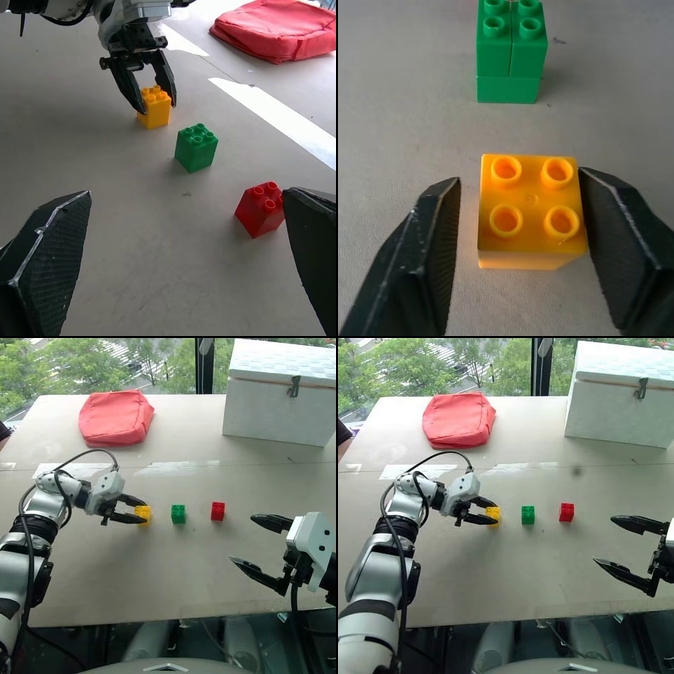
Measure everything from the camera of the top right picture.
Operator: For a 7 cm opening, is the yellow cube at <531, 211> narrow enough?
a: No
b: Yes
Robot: b
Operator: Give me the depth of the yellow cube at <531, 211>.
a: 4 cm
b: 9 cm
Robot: b
